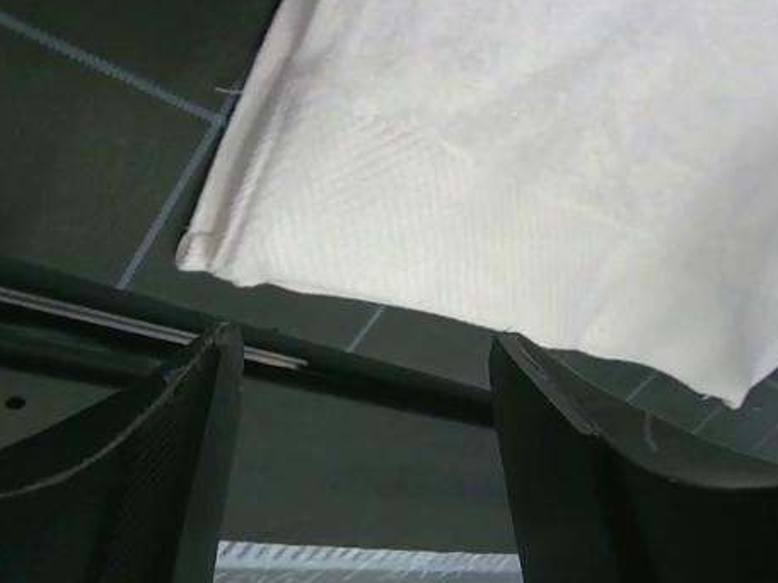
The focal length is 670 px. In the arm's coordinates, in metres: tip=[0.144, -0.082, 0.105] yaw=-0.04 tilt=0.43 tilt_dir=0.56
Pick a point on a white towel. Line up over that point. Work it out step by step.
White towel: at (591, 99)
Going straight down, the gripper lands at: (266, 158)
Error right in the picture ≈ 0.119 m
Error up in the picture ≈ 0.006 m
Picture right, in the arm's axes = (cos(yaw), sin(yaw)) = (cos(-0.04), sin(-0.04)) = (0.999, -0.040)
Picture up, in the arm's axes = (-sin(yaw), cos(yaw)) = (0.040, 0.999)
Move = error right × picture right + error up × picture up = 0.119 × (0.999, -0.040) + 0.006 × (0.040, 0.999) = (0.119, 0.001) m
Target = tip + move = (0.144, -0.082) + (0.119, 0.001) = (0.263, -0.081) m
Distance to move = √(0.119² + 0.001²) = 0.119 m
Lined up before moving (within 0.02 m)? 0.119 ≥ 0.02, so no
